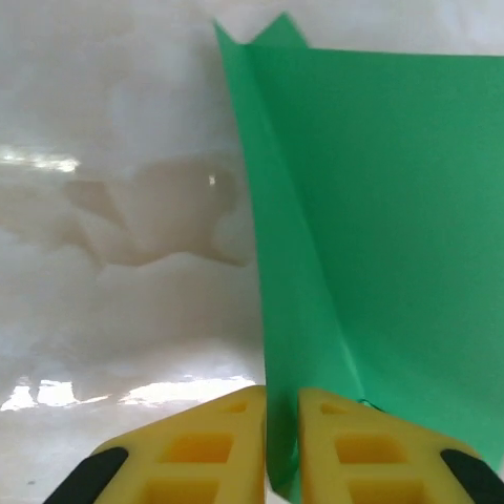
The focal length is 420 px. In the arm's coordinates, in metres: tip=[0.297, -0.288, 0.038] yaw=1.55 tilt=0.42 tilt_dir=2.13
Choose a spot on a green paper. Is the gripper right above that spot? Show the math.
Green paper: pixel (434, 303)
Where the gripper would land: (254, 358)
Error right in the image: about 0.056 m
Error up in the image: about 0.011 m
Image right, in the arm's axes = (cos(yaw), sin(yaw)) = (cos(1.55), sin(1.55)) = (0.021, 1.000)
Image up, in the arm's axes = (-sin(yaw), cos(yaw)) = (-1.000, 0.021)
Move = error right * image right + error up * image up = 0.056 * (0.021, 1.000) + 0.011 * (-1.000, 0.021) = (-0.010, 0.056) m
Goal = tip + move = (0.297, -0.288) + (-0.010, 0.056) = (0.287, -0.232) m
Length of the move = sqrt((-0.010)^2 + 0.056^2) = 0.057 m
Lined up (within 0.02 m)? 0.057 >= 0.02, so no
